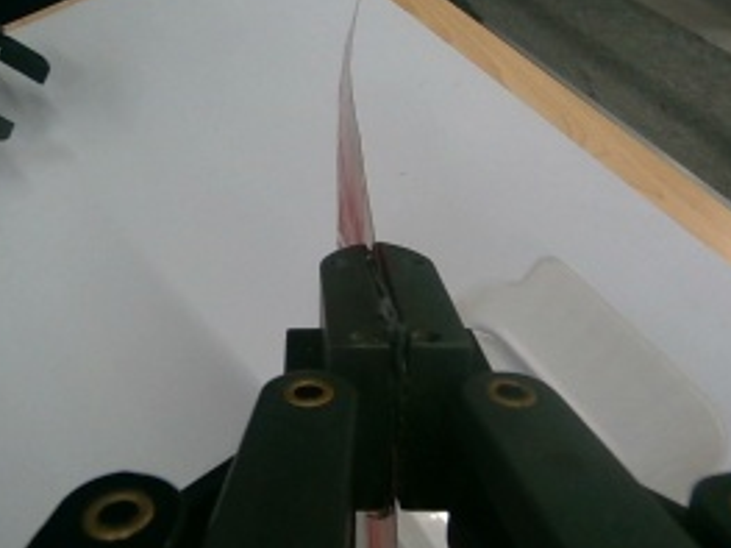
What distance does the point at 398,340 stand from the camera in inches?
3.31

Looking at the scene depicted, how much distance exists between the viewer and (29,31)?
53.4 cm

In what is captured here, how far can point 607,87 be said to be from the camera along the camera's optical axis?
141.8cm

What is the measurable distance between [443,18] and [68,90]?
35.2 cm

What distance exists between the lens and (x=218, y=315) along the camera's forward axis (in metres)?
0.408

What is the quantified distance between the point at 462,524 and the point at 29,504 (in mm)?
358

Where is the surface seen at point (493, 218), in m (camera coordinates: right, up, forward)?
(0.094, 0.042, 0.457)

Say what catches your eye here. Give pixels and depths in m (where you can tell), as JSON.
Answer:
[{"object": "bowl", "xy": [593, 357], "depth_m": 0.402}, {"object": "packet", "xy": [351, 165]}]

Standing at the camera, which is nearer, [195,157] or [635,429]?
[635,429]

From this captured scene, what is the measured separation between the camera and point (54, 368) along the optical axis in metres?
0.383

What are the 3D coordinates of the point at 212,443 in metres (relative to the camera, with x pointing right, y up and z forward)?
(-0.094, -0.104, 0.367)

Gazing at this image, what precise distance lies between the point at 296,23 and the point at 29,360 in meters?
0.372

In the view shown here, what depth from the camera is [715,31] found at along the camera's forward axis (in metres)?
1.525

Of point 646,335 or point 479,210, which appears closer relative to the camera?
point 646,335

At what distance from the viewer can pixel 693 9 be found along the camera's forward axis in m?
1.559

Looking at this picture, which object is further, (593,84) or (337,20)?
(593,84)

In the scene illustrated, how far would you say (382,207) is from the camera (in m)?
0.458

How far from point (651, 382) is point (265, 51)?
1.330 ft
